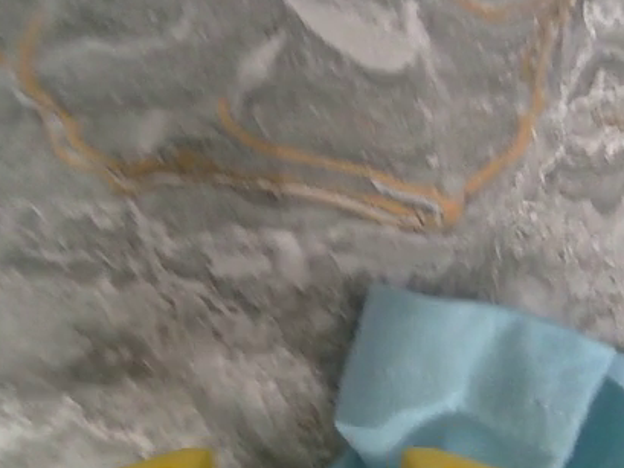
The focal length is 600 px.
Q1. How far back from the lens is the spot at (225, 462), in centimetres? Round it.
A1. Somewhere near 11 centimetres.

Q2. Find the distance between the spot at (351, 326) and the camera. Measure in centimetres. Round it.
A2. It's 12 centimetres away.

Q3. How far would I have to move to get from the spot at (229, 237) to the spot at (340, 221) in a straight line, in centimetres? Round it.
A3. It's about 2 centimetres.

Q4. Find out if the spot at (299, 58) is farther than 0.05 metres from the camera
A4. Yep.

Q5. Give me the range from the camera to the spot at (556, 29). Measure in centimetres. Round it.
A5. Around 12 centimetres.

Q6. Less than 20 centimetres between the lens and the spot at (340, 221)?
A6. Yep.

